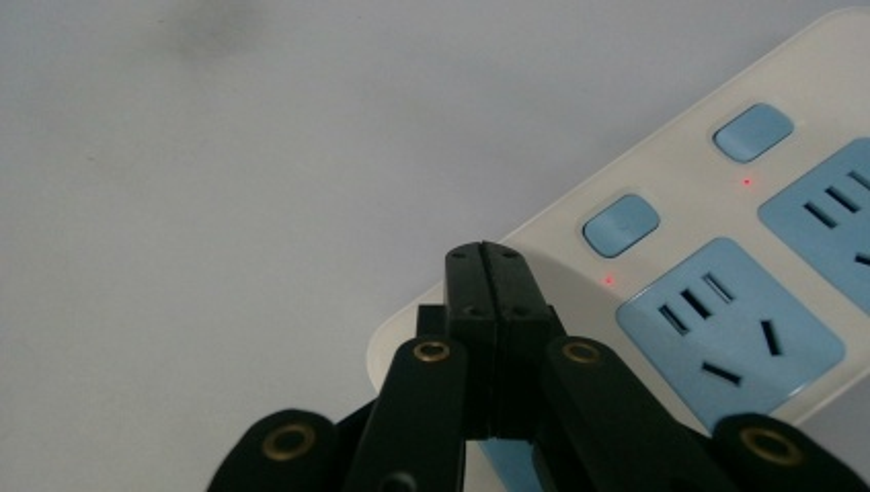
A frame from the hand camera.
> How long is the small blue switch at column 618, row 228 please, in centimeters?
Approx. 1.8 centimetres
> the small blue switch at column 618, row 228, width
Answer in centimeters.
Approx. 1.1 centimetres
